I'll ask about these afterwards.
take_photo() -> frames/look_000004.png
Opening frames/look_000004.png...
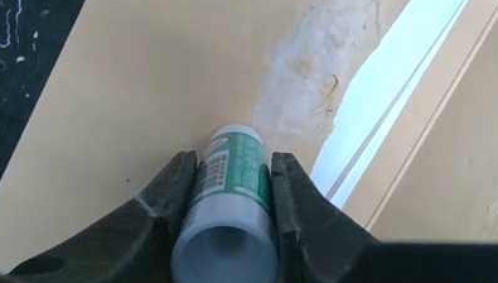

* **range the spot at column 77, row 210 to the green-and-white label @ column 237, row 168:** 7.7 cm
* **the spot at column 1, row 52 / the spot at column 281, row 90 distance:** 8.8 cm
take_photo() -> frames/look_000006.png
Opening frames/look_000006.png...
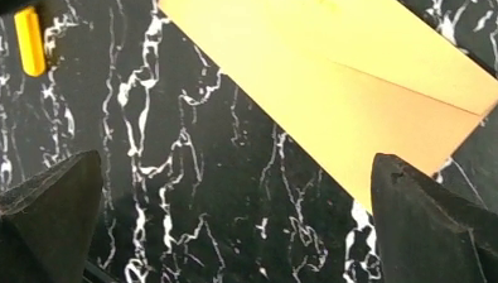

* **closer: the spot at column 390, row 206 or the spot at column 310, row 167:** the spot at column 390, row 206
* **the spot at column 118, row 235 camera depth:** 50.6 cm
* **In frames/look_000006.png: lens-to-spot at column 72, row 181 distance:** 12.5 cm
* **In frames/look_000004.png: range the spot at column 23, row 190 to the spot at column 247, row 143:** 8.1 cm
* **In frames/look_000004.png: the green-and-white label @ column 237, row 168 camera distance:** 12.5 cm
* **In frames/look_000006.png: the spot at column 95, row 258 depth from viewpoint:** 54.1 cm
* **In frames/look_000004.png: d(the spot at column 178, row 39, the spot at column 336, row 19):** 4.8 cm
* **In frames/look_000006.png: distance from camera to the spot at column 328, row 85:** 32.0 cm
